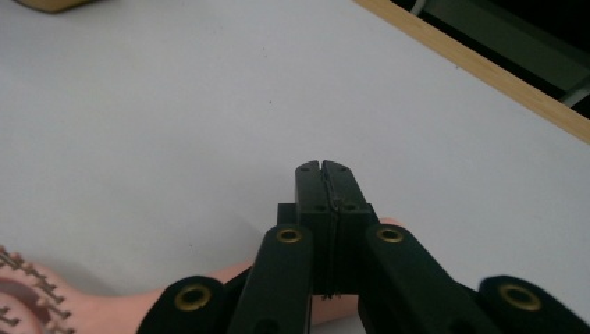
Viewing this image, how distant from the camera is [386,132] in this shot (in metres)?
0.182

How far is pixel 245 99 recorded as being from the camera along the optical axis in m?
0.167

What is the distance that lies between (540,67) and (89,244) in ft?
5.563

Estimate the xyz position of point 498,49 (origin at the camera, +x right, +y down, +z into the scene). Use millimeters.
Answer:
(912, -524, 1339)

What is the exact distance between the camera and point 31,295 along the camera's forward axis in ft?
0.245

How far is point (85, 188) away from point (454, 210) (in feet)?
0.568

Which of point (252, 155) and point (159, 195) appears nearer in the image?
point (159, 195)

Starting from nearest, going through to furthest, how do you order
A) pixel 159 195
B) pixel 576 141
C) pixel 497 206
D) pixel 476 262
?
pixel 159 195
pixel 476 262
pixel 497 206
pixel 576 141

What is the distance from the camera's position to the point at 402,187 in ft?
0.527

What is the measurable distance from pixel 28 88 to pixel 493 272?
23.2 centimetres

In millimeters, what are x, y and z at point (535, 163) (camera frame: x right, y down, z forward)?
(165, -2, 205)

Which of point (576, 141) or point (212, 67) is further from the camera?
point (576, 141)

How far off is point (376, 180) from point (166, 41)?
5.70 inches

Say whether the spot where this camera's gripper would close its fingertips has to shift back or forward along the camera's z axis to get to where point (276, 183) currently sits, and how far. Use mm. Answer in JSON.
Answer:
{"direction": "forward", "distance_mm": 29}

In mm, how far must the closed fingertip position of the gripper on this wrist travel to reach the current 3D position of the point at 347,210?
37

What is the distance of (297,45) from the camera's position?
21.1 centimetres

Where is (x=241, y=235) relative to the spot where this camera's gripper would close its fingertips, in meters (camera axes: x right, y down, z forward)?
(-0.030, 0.022, 0.010)

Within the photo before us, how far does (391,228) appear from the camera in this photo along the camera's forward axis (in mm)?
71

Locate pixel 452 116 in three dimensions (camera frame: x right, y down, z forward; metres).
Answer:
(0.111, -0.035, 0.211)

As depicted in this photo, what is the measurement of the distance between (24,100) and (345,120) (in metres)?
0.156

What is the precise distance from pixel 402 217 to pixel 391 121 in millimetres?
68

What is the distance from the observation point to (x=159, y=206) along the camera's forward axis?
0.121 m

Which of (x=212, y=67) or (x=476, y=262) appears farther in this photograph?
(x=212, y=67)

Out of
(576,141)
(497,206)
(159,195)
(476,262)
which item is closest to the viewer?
(159,195)

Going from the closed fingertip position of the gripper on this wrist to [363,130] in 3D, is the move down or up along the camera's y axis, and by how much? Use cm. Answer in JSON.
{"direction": "up", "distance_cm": 2.8}

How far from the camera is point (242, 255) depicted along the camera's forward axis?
119 mm

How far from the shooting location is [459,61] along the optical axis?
30.3cm
